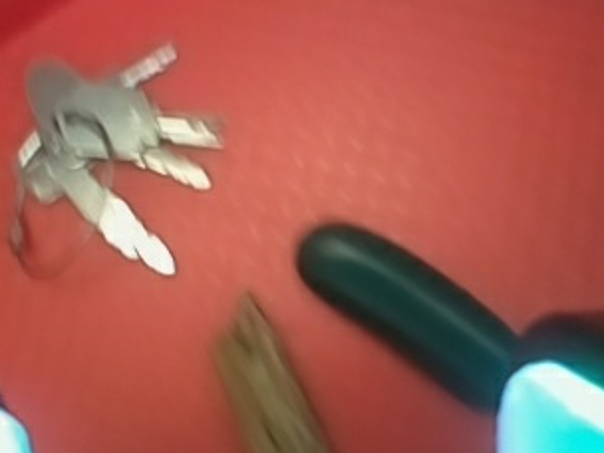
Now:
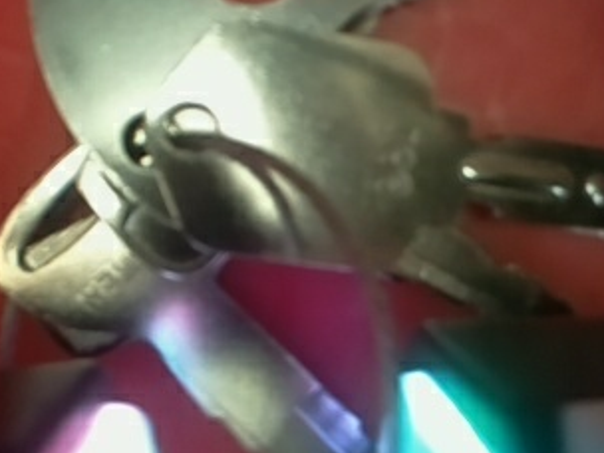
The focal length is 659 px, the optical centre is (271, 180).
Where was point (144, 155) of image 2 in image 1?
[59, 126]
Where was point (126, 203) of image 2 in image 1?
[54, 144]
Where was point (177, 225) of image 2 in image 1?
[71, 149]
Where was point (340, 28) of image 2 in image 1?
[121, 85]
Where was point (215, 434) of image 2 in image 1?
[86, 228]
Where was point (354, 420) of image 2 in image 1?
[130, 214]
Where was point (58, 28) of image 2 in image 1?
[34, 90]
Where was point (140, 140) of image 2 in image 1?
[58, 122]
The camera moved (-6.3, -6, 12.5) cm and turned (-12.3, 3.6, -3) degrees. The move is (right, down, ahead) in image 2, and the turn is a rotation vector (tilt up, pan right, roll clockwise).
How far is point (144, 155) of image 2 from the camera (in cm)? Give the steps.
Same point in image 1: (59, 126)
Lens distortion: small
Without the rotation = (59, 126) rotated by (12.3, -3.6, 3) degrees = (9, -38)
Disparity in y = -38 - 155 = -193 px
Pixels from centre = -38 - 180 = -218 px
Depth = (focal length * move down - pixels from centre * move ahead) / disparity = (659 * (-6) - (-218) * 12.5) / (-193) = (-3954 - (-2725)) / (-193) = -1229 / (-193) = 6.4 cm
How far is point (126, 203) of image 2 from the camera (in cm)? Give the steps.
Same point in image 1: (54, 144)
Lens distortion: small
Without the rotation = (54, 144) rotated by (12.3, -3.6, 3) degrees = (4, -18)
Disparity in y = -18 - 203 = -221 px
Pixels from centre = -18 - 180 = -198 px
Depth = (focal length * move down - pixels from centre * move ahead) / disparity = (659 * (-6) - (-198) * 12.5) / (-221) = (-3954 - (-2475)) / (-221) = -1479 / (-221) = 6.7 cm
